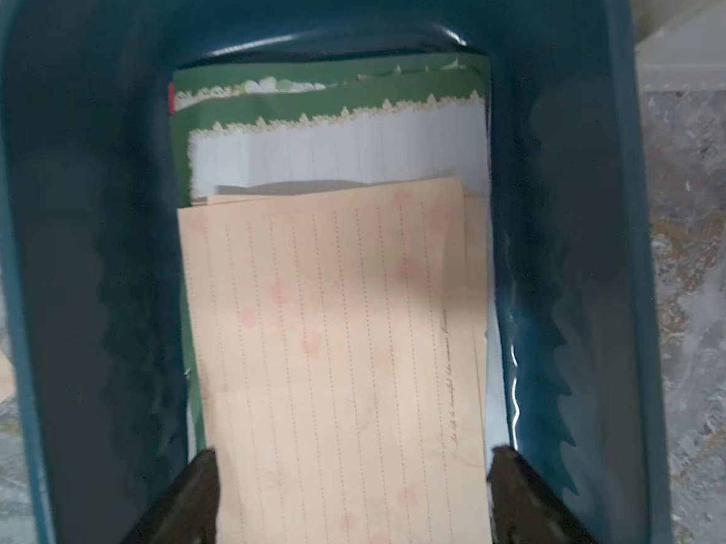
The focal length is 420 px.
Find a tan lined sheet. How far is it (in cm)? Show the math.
Location: (369, 493)
Opposite edges: (203, 402), (476, 373)
Span in the image = sqrt((476 - 203)**2 + (402 - 373)**2) = 275 px
Actual span ~ 10.6 cm
Distance = focal length * actual span / span in the image = 420 * 10.6 / 275 = 16.2 cm
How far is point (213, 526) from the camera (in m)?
0.091
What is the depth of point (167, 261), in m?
0.165
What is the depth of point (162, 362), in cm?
16.1
